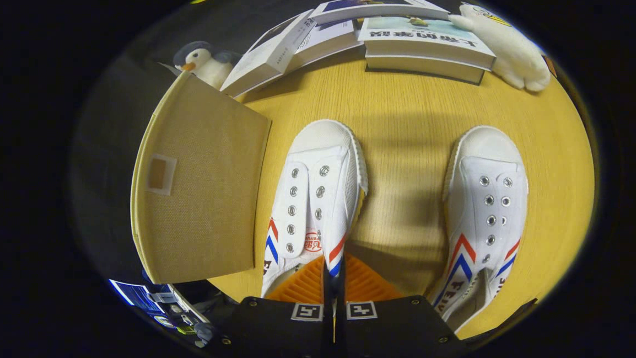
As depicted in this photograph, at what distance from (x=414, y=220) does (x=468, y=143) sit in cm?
10.0

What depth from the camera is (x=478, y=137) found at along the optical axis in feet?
0.35

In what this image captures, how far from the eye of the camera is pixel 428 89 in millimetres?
168

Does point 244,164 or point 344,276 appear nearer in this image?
point 344,276

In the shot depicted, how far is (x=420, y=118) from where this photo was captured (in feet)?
0.56

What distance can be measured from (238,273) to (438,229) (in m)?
0.32

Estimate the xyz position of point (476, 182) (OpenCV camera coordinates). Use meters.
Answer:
(0.121, 0.002, 0.100)

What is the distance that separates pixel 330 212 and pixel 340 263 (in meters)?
0.04

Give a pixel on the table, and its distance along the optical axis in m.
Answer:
(407, 117), 0.177 m

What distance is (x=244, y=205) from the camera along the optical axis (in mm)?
236

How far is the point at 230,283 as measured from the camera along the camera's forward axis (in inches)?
10.48

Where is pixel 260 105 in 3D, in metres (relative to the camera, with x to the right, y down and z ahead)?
(-0.108, -0.155, 0.300)

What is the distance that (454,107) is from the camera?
0.15 metres

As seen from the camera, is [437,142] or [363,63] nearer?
[437,142]

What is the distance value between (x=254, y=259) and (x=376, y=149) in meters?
0.25

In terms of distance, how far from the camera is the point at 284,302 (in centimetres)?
6.7

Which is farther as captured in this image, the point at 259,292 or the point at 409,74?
the point at 259,292

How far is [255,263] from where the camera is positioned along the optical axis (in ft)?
0.79
